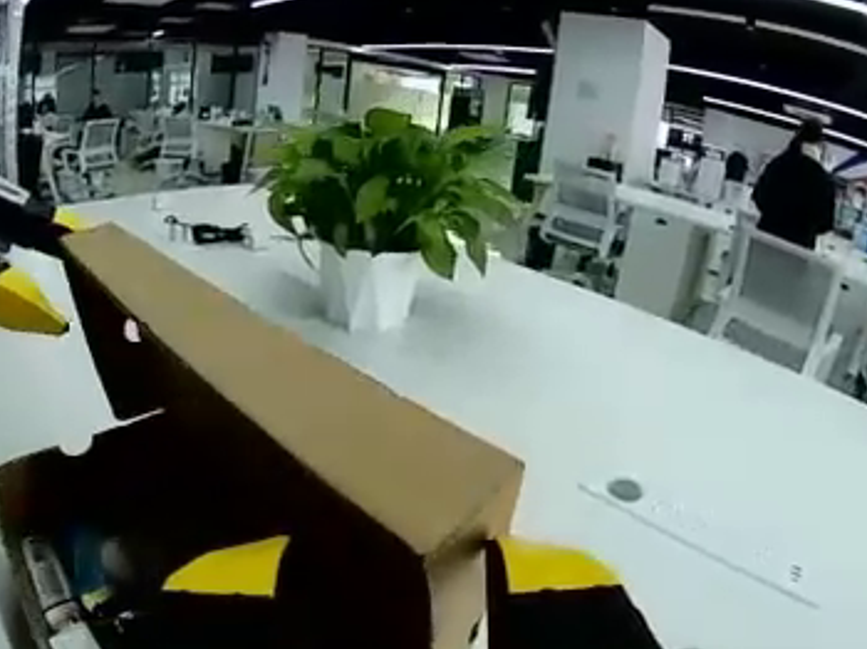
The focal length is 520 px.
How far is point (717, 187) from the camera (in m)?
4.463
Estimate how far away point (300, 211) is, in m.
0.737
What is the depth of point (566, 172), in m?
3.263
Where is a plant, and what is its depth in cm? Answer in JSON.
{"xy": [372, 187], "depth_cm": 61.4}
